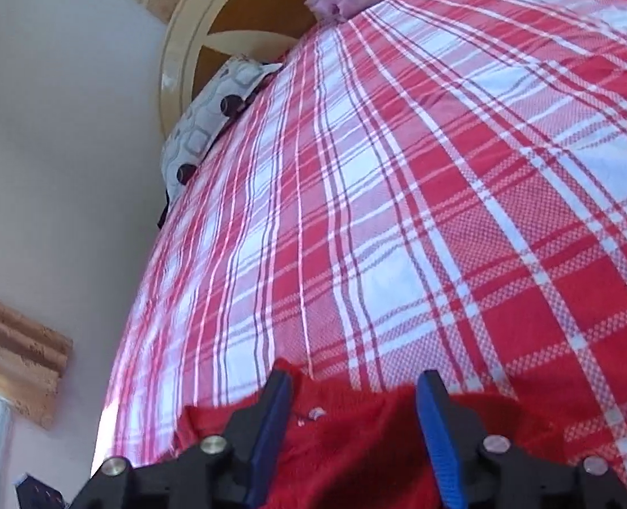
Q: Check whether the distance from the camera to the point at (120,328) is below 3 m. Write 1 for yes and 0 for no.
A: 1
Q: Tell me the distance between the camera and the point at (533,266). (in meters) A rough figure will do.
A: 0.14 m
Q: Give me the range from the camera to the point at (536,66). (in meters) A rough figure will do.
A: 0.21 m
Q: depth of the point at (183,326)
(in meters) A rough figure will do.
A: 0.44 m
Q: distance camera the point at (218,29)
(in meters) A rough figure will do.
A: 1.15 m
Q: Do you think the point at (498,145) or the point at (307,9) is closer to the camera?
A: the point at (498,145)
